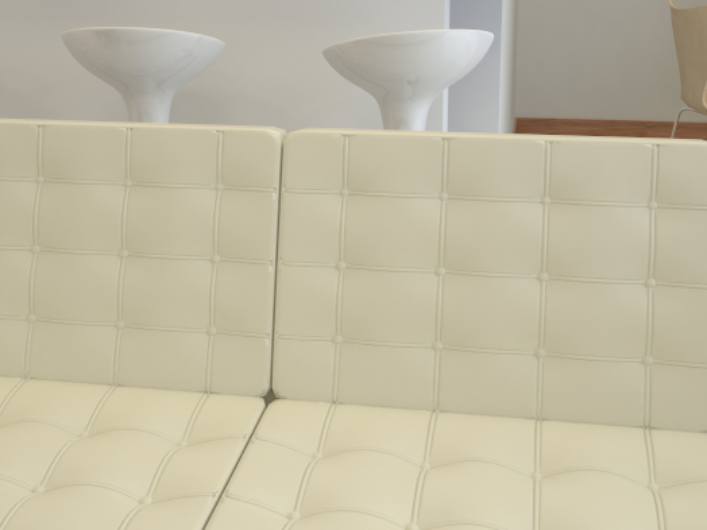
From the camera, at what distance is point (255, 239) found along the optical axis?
2.22 m

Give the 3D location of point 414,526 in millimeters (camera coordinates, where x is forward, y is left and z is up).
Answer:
(1851, -90, -392)

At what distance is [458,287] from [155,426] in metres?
0.59

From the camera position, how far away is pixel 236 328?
2234 mm

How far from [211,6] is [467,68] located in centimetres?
92

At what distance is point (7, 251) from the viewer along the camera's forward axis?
2.30 metres

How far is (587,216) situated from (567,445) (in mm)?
396

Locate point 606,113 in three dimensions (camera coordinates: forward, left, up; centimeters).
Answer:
(658, -138, 83)

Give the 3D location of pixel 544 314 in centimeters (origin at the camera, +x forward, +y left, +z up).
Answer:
(215, -33, -9)

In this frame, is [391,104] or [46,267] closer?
[46,267]

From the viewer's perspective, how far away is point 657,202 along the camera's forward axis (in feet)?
6.97

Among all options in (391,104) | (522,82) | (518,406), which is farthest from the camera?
(522,82)

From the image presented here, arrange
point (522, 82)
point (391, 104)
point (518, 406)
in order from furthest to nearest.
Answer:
point (522, 82)
point (391, 104)
point (518, 406)

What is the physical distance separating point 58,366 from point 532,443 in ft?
2.94

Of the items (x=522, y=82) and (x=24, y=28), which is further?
(x=522, y=82)

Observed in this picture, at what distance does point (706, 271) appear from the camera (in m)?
2.10

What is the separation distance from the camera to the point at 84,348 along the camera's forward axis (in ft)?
7.46

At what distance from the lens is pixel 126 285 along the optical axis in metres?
2.26

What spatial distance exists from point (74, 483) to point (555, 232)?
0.92 m

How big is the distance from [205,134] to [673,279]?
34.7 inches

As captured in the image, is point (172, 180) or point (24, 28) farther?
point (24, 28)

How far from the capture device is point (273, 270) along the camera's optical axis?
222 centimetres

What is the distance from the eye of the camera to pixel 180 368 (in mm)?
2247
